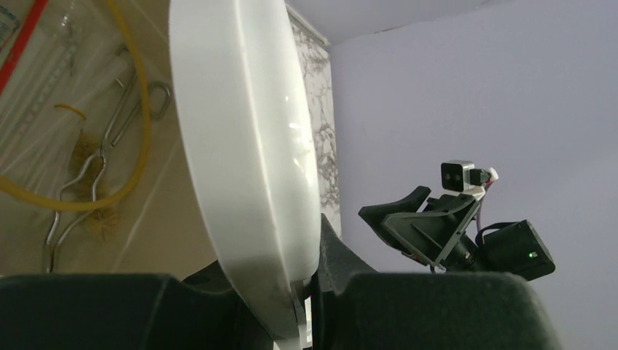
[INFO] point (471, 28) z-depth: 792 millimeters
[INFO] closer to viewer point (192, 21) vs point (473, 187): Point (192, 21)
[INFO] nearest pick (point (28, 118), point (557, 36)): Point (28, 118)
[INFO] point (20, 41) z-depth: 247 millimeters
